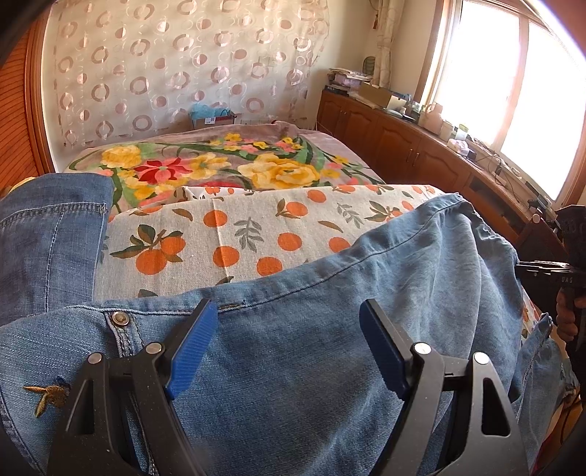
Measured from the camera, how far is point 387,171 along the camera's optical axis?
1.399m

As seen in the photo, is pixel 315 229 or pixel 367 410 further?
pixel 315 229

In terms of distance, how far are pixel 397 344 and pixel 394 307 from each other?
0.062 meters

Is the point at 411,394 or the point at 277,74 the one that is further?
the point at 277,74

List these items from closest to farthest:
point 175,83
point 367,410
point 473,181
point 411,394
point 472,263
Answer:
point 411,394 < point 367,410 < point 472,263 < point 473,181 < point 175,83

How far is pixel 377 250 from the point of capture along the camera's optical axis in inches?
6.70

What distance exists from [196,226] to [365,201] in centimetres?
18.3

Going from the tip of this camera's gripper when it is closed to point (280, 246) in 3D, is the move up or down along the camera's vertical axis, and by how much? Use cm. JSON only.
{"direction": "up", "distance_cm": 3.5}

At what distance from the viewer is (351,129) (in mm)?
1578

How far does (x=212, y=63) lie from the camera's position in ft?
3.843

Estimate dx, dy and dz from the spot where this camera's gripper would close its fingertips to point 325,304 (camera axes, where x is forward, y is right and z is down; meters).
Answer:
(0.000, 0.022, 0.000)

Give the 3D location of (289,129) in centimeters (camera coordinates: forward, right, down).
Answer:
(111.3, 0.9, -63.9)

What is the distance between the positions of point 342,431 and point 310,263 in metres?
0.110

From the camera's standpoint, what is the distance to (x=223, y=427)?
2.89 inches

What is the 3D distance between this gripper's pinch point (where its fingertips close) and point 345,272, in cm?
4.7

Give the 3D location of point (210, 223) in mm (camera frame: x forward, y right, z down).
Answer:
(181, -64, -19)

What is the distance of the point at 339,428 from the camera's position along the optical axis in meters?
0.077

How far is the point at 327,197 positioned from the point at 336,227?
0.045 metres

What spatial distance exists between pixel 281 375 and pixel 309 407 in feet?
0.071

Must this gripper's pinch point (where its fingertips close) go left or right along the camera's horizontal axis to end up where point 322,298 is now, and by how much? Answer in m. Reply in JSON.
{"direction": "right", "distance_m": 0.022}

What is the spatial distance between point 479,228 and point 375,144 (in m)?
1.424

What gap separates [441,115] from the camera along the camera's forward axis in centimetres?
109.3

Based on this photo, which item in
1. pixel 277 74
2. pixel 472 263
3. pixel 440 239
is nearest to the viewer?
pixel 472 263

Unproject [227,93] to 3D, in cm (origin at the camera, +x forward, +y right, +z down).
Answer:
(140.2, -46.0, -117.5)

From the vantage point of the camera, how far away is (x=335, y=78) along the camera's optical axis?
1.547 meters

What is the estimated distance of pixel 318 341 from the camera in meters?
0.113

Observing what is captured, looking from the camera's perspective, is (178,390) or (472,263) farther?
(472,263)
